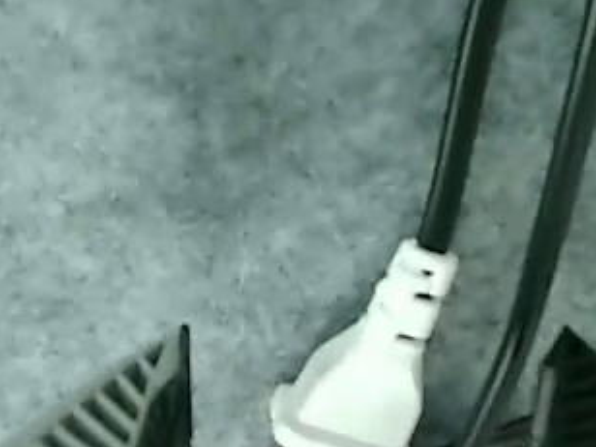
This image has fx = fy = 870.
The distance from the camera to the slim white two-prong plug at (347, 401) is 14.7 cm.
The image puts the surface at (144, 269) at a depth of 14.6 cm.
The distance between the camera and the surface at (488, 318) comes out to 15.3 cm.
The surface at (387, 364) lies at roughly 14.4 cm from the camera.
